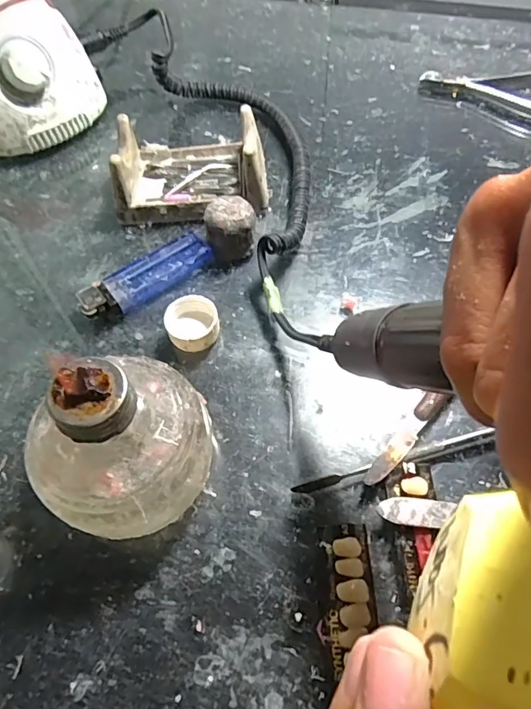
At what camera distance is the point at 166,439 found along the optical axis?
0.192 meters

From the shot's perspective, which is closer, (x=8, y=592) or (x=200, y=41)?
(x=8, y=592)

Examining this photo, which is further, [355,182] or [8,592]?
[355,182]

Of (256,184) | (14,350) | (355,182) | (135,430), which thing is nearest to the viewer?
(135,430)

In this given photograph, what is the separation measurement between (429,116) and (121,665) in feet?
1.314

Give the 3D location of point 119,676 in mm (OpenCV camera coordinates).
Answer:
(-58, 127, 191)

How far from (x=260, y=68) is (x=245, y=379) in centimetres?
30.2

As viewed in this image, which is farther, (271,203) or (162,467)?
(271,203)

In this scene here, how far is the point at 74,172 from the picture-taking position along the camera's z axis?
0.350 meters

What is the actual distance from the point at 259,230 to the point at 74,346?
13.6 cm

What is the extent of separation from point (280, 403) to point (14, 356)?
0.500 feet

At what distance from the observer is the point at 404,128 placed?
36.1cm

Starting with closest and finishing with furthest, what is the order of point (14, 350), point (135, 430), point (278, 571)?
point (135, 430) < point (278, 571) < point (14, 350)

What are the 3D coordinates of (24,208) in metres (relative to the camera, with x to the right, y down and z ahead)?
(-0.167, -0.101, 0.332)

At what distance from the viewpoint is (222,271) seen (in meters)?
0.296

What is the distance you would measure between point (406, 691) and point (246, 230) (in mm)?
248

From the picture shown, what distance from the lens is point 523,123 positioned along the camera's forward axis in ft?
1.183

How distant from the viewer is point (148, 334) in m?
0.275

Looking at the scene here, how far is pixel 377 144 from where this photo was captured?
0.355 metres

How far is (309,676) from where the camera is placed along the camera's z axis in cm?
18.8

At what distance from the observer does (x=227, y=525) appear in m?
0.221

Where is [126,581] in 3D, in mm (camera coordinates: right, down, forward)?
(-60, 98, 209)

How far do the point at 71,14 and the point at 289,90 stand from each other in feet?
0.778
